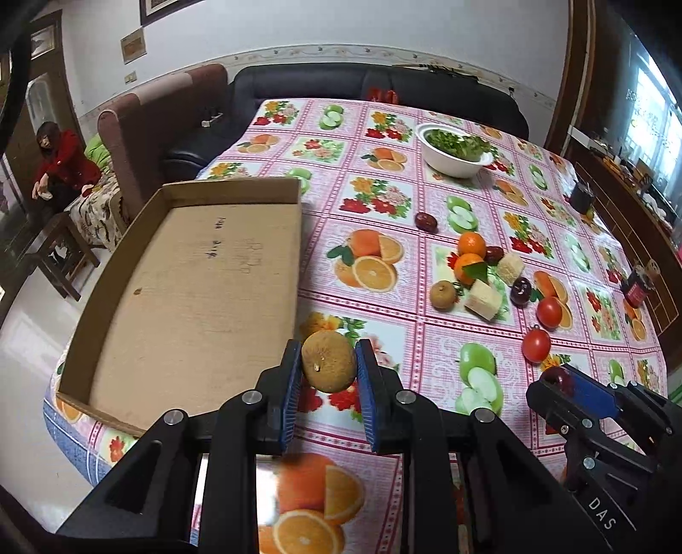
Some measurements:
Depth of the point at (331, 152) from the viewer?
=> 43.8 cm
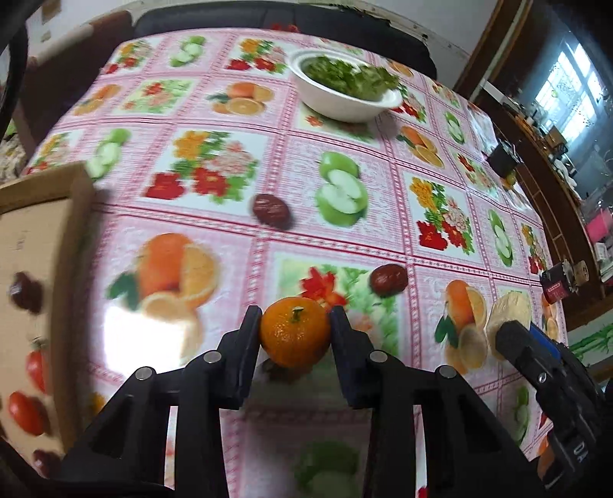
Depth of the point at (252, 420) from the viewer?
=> 11.4 cm
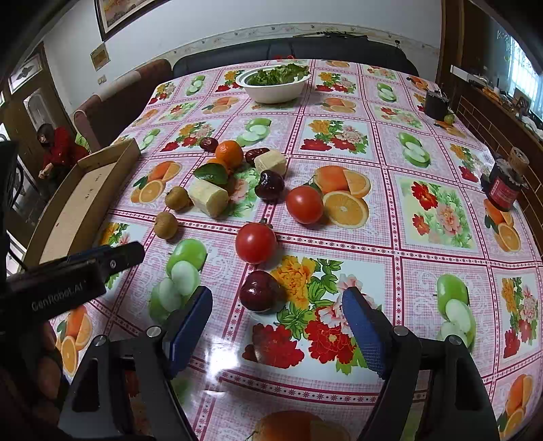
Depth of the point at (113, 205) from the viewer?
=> 24.5 cm
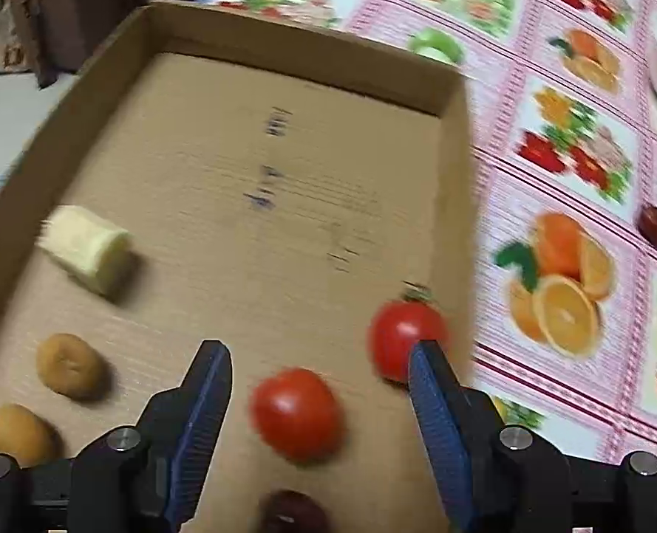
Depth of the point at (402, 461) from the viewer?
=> 17.9 cm
